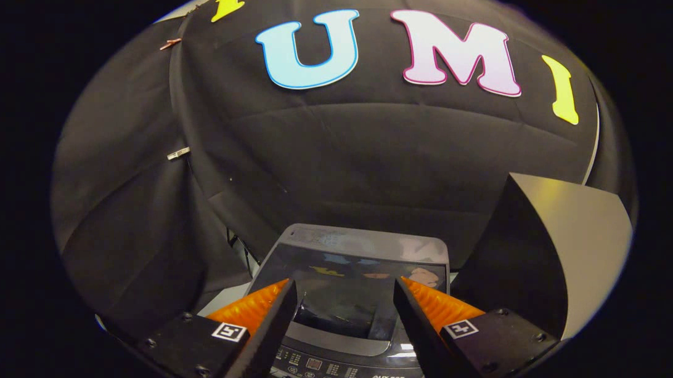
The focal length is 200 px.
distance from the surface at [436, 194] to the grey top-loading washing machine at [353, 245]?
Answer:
0.385 metres
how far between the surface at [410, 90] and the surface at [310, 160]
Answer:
0.398 metres
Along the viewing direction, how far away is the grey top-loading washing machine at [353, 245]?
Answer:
0.369 metres
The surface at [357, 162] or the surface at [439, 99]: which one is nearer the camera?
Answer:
the surface at [439, 99]
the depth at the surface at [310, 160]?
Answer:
0.661 metres
